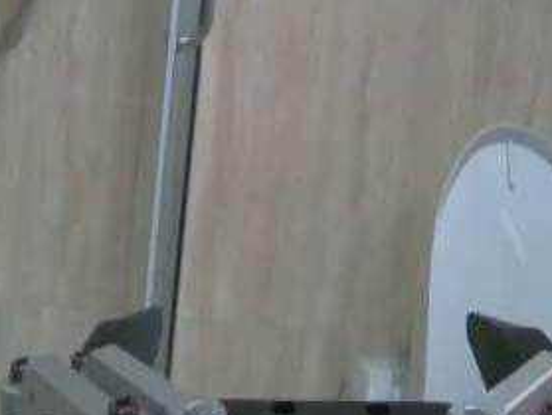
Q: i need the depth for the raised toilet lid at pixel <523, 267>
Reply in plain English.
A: Approximately 1.2 metres.
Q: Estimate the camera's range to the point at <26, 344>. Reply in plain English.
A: Close to 1.3 metres.
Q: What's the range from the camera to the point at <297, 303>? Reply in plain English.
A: The point at <297, 303> sits about 1.4 metres away.
